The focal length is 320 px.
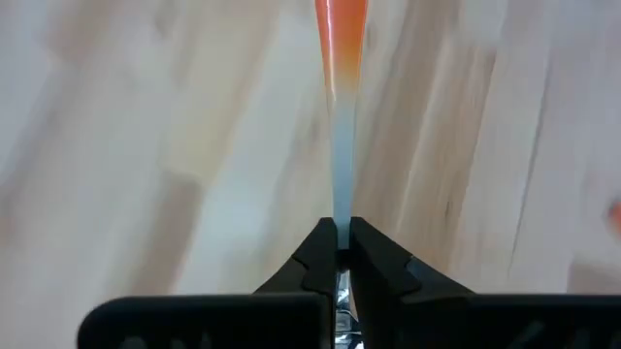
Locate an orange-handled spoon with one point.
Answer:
(342, 115)

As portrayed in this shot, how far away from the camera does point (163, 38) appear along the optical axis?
0.234 meters

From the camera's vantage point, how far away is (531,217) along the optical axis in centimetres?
22.8

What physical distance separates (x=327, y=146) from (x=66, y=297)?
0.197 metres

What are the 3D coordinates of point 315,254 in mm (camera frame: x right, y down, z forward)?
(1, 18, 75)

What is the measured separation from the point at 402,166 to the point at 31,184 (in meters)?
0.256

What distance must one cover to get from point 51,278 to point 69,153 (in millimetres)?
83

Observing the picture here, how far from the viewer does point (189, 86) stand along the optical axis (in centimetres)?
22.9

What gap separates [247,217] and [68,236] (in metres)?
0.118

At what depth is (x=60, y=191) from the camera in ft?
0.690

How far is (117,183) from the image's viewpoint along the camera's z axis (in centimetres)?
21.4

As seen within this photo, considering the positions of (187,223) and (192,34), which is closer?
(187,223)

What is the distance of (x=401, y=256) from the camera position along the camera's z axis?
0.247ft

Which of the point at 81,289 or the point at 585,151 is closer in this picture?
the point at 81,289

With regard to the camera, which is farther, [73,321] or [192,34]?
[192,34]

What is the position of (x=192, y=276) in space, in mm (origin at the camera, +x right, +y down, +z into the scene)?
(-80, 65, 206)

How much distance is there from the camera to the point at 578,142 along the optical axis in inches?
9.46

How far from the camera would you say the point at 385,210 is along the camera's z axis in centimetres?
22.2
